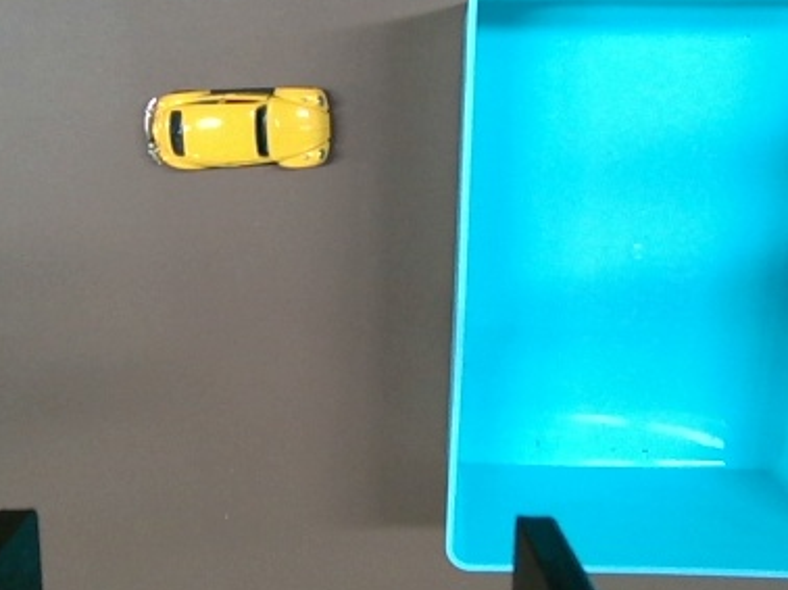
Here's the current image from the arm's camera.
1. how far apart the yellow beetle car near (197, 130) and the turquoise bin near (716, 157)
approximately 31.2 centimetres
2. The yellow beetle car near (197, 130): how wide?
approximately 4.4 centimetres
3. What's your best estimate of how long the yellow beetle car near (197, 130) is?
approximately 11.0 centimetres
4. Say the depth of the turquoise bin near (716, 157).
approximately 48.8 centimetres
